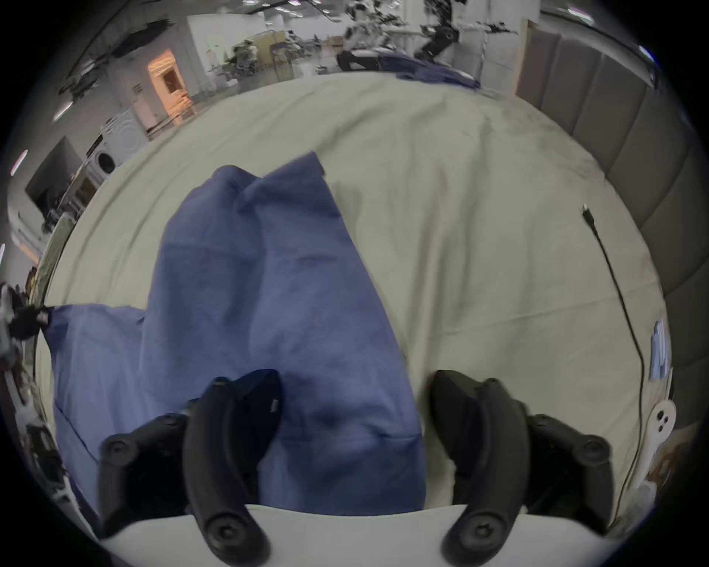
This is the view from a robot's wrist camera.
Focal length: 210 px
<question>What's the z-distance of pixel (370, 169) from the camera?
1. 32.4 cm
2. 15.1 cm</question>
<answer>2</answer>
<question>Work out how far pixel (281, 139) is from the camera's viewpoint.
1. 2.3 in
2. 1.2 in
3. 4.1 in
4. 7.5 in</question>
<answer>4</answer>
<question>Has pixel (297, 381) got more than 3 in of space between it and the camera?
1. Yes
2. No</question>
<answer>1</answer>
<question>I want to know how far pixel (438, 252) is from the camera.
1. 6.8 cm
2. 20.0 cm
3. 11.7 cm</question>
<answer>3</answer>
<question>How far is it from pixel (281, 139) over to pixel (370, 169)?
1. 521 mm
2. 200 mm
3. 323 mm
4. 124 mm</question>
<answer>4</answer>
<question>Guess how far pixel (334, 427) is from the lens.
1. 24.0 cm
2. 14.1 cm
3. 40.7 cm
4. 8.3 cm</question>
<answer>4</answer>
